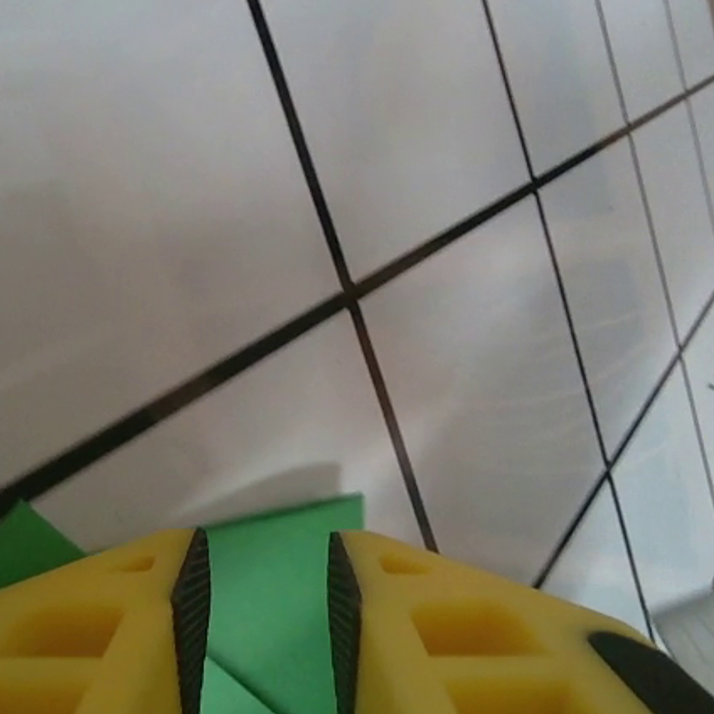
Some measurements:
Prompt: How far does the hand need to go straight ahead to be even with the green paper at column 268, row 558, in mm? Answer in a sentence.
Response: The along-axis distance from the fingertips to the green paper at column 268, row 558 works out to 17 mm.

